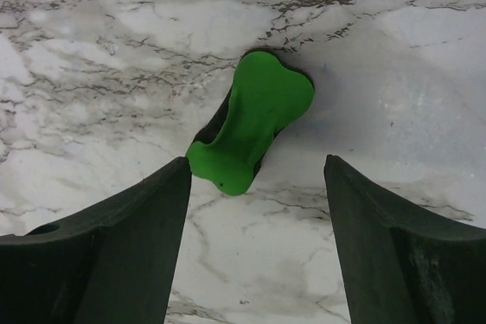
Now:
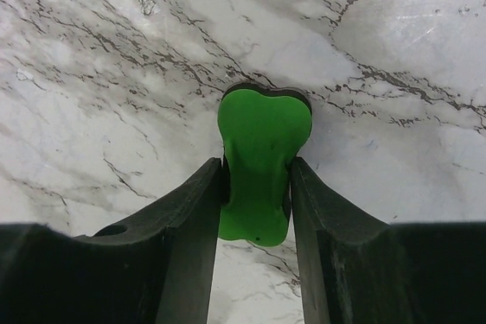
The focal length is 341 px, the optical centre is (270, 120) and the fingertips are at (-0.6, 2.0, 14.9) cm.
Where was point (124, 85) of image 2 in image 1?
[126, 114]
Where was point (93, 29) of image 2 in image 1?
[88, 83]
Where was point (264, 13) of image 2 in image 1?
[182, 7]
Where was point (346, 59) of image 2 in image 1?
[259, 7]
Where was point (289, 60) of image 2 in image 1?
[220, 33]
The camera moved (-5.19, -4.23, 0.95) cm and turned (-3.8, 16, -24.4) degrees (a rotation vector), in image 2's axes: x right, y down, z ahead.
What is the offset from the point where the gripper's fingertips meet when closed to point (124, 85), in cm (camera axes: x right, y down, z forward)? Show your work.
Match in image 1: (126, 114)
Lens distortion: small
Corrected for the turn = (126, 114) rotated by (3.8, -16, 24.4) degrees = (21, -4)
Shift in x = 21 - 124 = -103 px
Pixels from centre = 21 - 270 = -249 px
Depth = (focal length * move right - pixels from centre * move ahead) / shift = (341 * (-5.19) - (-249) * 0.95) / (-103) = (-1769.79 - (-236.55)) / (-103) = -1533.24 / (-103) = 14.9 cm
Right of the camera = (x - centre x) * depth / focal length = (124 - 270) * 14.9 / 341 = -6.4 cm
Down from the camera = (y - centre y) * depth / focal length = (85 - 120) * 14.9 / 341 = -1.5 cm
Offset = (right, down, depth) - fingertips = (-6.4, -1.5, 14.9) - (-0.6, 2.0, 14.9) = (-5.8, -3.5, 0.0) cm
Between the fingers? no
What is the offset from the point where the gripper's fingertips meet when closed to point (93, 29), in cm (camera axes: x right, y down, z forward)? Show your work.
Match in image 1: (88, 83)
Lens distortion: small
Corrected for the turn = (88, 83) rotated by (3.8, -16, 24.4) degrees = (-14, -62)
Shift in x = -14 - 93 = -107 px
Pixels from centre = -14 - 270 = -284 px
Depth = (focal length * move right - pixels from centre * move ahead) / shift = (341 * (-5.19) - (-284) * 0.95) / (-107) = (-1769.79 - (-269.8)) / (-107) = -1499.99 / (-107) = 14.0 cm
Right of the camera = (x - centre x) * depth / focal length = (93 - 270) * 14.0 / 341 = -7.3 cm
Down from the camera = (y - centre y) * depth / focal length = (29 - 120) * 14.0 / 341 = -3.7 cm
Offset = (right, down, depth) - fingertips = (-7.3, -3.7, 14.0) - (-0.6, 2.0, 14.9) = (-6.7, -5.7, -0.9) cm
Between the fingers? no
